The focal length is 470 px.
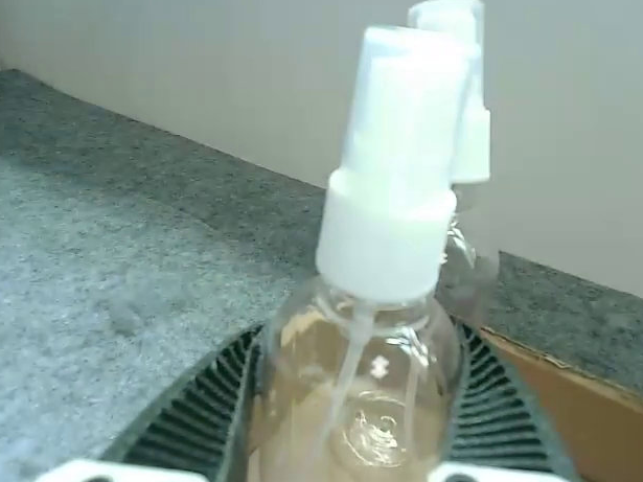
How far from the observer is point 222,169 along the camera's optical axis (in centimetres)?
36.1

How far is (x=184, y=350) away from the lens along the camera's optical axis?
0.209 meters

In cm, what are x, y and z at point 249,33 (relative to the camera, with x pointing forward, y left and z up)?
(33.3, 5.1, 14.5)

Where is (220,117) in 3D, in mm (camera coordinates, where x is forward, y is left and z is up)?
(381, 81, 99)

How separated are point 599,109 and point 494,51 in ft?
0.203

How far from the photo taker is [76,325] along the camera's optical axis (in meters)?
0.217

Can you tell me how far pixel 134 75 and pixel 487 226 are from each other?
323 millimetres

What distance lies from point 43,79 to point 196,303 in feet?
1.296

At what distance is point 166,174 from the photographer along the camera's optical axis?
34.9cm

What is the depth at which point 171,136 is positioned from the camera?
40.8 centimetres

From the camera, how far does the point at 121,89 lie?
0.432 meters

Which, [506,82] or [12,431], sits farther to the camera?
[506,82]

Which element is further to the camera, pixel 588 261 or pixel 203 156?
pixel 203 156

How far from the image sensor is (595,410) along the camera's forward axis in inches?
6.22

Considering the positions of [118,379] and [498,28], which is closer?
[118,379]

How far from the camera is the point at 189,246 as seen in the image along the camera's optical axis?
274mm

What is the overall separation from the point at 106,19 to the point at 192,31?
4.01 inches

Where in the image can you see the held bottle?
(352,344)
